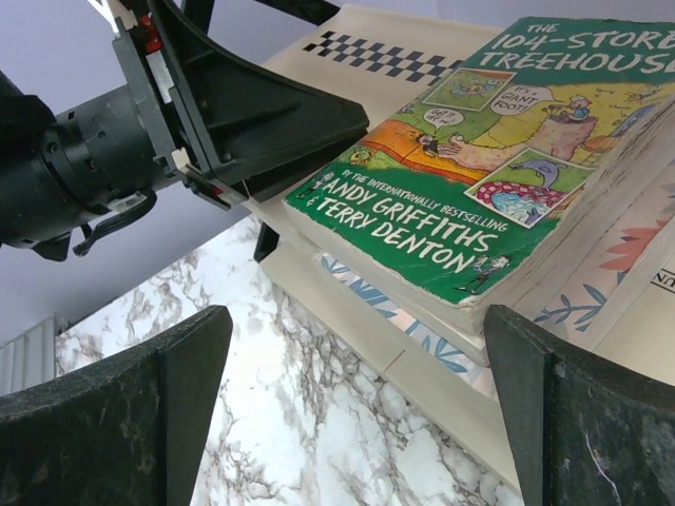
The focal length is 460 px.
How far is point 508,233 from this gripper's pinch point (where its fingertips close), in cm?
6.4

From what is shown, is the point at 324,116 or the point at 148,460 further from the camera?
the point at 324,116

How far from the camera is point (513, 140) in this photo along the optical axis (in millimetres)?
198

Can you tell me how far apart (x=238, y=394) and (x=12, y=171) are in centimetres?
34.3

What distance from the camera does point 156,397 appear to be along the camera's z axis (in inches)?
3.94

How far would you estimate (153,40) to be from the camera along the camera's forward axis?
23.6cm

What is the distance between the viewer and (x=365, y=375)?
1.547 ft

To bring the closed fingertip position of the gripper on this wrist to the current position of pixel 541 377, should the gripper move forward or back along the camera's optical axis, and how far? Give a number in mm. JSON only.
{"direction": "back", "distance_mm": 53}

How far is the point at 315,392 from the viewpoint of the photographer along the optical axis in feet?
1.575

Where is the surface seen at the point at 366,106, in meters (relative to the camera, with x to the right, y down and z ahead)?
(0.023, -0.114, 0.357)

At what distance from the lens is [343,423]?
44.9 cm

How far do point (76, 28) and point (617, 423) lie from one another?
63.2 centimetres

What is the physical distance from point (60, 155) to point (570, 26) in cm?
28.2

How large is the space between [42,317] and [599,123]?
794mm

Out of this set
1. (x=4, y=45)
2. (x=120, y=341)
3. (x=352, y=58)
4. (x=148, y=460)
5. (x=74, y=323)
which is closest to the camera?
(x=148, y=460)

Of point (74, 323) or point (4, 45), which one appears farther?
point (74, 323)

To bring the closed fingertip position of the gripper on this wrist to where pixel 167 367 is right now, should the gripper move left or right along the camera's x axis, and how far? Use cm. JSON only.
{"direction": "left", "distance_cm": 4.4}

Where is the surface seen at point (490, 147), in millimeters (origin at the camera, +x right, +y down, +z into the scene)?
(69, -48, 201)

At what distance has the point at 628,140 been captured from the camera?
16.8 cm

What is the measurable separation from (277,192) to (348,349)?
269 millimetres

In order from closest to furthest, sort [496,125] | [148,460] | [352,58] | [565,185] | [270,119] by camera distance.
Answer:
1. [148,460]
2. [565,185]
3. [496,125]
4. [270,119]
5. [352,58]

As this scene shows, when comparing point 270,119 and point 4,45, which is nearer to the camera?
point 270,119

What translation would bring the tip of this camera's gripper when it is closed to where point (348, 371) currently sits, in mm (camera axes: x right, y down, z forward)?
(7, 106, 333)

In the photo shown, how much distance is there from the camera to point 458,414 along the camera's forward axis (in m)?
0.384

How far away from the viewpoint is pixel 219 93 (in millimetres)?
239

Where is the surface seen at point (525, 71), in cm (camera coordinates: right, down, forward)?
(10.0, -9.7, 23.5)

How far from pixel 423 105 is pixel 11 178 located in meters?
0.215
